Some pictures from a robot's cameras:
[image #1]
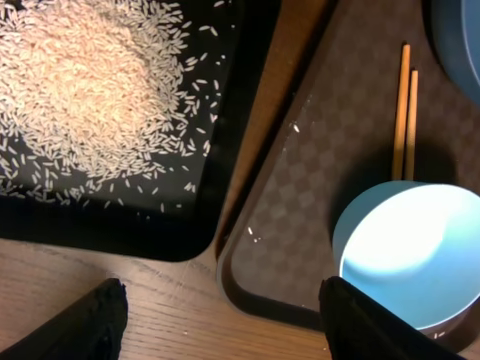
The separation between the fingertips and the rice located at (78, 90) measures seventeen centimetres.
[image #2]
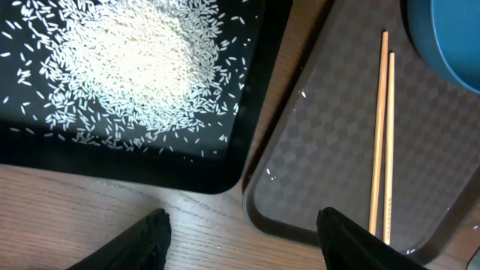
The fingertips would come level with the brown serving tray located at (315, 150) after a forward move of sixteen centimetres.
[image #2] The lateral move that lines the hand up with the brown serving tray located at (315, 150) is eight centimetres right.
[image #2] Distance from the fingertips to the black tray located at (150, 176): thirteen centimetres.
